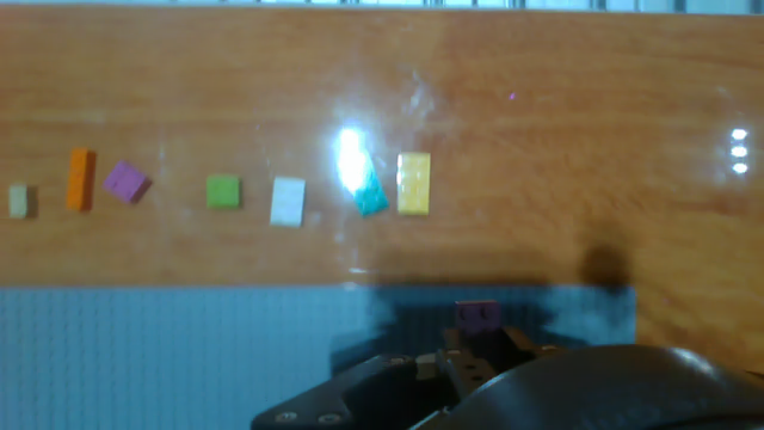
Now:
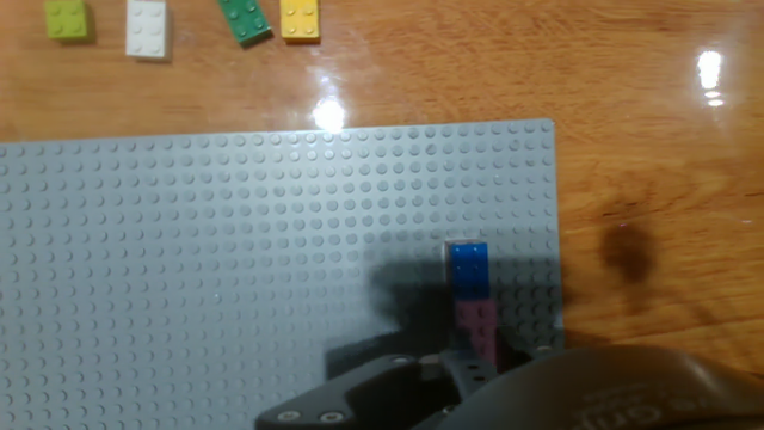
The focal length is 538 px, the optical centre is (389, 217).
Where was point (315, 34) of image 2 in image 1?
[425, 209]
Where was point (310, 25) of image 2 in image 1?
[422, 202]
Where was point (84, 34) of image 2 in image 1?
[236, 202]
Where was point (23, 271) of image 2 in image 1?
[168, 396]
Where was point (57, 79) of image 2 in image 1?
[210, 236]
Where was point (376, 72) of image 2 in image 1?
[472, 238]
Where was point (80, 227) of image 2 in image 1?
[218, 360]
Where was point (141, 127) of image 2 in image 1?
[275, 278]
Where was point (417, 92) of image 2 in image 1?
[505, 257]
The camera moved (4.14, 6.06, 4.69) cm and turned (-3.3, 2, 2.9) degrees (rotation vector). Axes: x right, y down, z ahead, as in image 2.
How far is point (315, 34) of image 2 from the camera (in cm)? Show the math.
Same point in image 1: (425, 209)
Lens distortion: small
With the camera's turn undone = (425, 209) rotated by (3.3, -2, -2.9) degrees = (405, 177)
Parallax in y = 177 - 34 = 143 px
Pixels from centre = 177 - 217 = -40 px
Depth = (focal length × move down - pixels from centre × move ahead) / parallax = (538 × 6.06 - (-40) × 4.69) / 143 = (3260.28 - (-187.6)) / 143 = 3447.88 / 143 = 24.1 cm
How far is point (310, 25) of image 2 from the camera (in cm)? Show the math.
Same point in image 1: (422, 202)
Lens distortion: small
With the camera's turn undone = (422, 202) rotated by (3.3, -2, -2.9) degrees = (402, 170)
Parallax in y = 170 - 25 = 145 px
Pixels from centre = 170 - 217 = -47 px
Depth = (focal length × move down - pixels from centre × move ahead) / parallax = (538 × 6.06 - (-47) × 4.69) / 145 = (3260.28 - (-220.43)) / 145 = 3480.71 / 145 = 24.0 cm
